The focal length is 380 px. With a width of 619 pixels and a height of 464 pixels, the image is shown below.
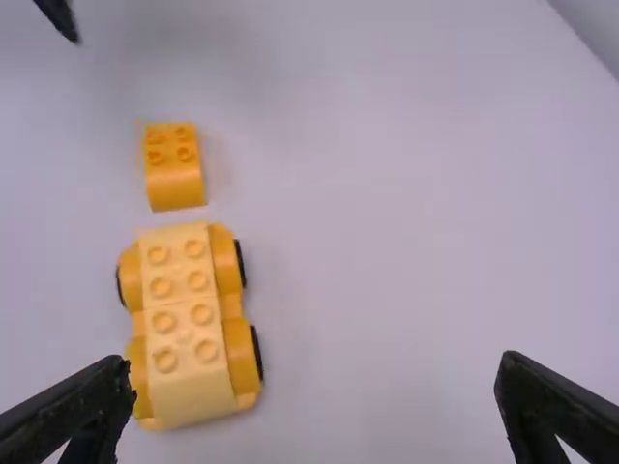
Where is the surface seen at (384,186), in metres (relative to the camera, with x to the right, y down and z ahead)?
(0.050, -0.034, 0.257)

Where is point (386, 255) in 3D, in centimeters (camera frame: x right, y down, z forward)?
(4.6, 1.2, 23.3)

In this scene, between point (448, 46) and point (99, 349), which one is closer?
point (99, 349)

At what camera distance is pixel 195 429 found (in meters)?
0.179

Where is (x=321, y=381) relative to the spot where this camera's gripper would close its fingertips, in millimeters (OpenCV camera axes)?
(5, 40, 100)

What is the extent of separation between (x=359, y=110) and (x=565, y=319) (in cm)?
19.6

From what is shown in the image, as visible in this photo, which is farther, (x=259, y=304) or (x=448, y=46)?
(x=448, y=46)

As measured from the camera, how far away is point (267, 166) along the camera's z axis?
0.255 metres

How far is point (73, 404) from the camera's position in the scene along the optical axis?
0.242 ft

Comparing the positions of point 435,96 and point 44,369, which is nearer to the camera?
point 44,369

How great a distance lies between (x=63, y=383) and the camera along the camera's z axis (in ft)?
0.249

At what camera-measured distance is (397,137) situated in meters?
0.279

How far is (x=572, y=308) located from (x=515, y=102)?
6.90 inches

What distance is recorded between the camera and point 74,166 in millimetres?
240

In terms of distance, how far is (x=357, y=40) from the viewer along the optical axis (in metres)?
0.327

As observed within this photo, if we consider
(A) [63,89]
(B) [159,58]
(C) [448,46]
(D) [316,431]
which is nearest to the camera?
(D) [316,431]

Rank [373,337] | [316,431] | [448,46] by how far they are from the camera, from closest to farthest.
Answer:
[316,431]
[373,337]
[448,46]

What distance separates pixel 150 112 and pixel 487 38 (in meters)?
0.306

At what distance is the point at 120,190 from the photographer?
0.235 metres

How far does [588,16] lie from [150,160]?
0.446 metres

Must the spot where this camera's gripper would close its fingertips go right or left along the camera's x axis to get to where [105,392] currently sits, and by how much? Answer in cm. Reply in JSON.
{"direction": "left", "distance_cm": 4.7}

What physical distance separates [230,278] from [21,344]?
112 millimetres

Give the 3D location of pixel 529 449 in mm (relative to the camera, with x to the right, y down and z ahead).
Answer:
(47, 46, 81)

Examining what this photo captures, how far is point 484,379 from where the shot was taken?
0.670ft

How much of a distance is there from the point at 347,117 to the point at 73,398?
25.3 cm

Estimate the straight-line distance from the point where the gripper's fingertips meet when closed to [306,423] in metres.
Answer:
0.107

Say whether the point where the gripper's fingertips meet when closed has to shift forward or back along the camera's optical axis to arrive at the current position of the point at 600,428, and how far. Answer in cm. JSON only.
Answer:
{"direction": "back", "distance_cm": 3.3}
